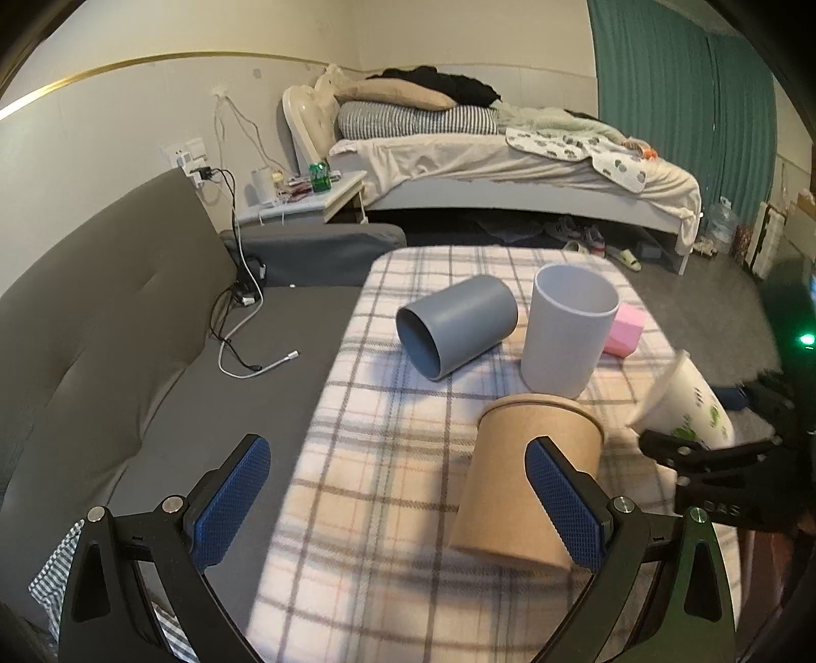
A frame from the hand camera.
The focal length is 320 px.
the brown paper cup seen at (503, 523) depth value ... 12.6 centimetres
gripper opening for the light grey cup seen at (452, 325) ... 6.5 centimetres
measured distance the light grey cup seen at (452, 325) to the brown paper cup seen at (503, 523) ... 16.3 centimetres
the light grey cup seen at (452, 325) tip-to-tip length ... 11.6 centimetres
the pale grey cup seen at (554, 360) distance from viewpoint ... 22.2 centimetres
